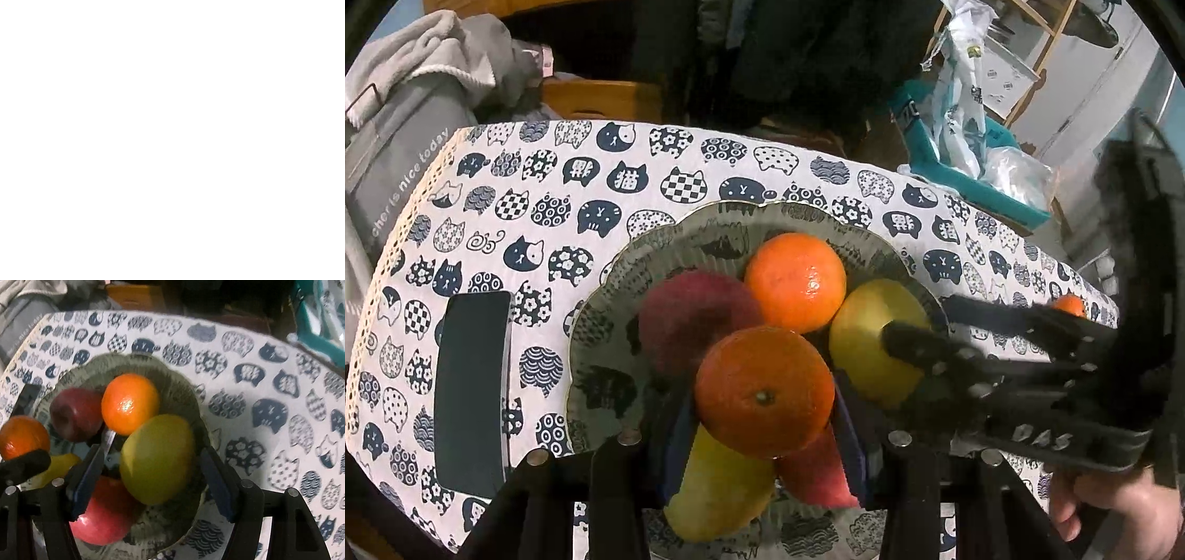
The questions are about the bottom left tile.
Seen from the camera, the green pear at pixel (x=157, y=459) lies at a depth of 13 centimetres.
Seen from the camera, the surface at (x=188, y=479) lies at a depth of 13 centimetres.
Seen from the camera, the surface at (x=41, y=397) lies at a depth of 26 centimetres.
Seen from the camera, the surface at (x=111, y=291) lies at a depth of 62 centimetres.
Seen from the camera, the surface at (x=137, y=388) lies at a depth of 16 centimetres.
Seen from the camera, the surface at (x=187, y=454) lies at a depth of 13 centimetres.
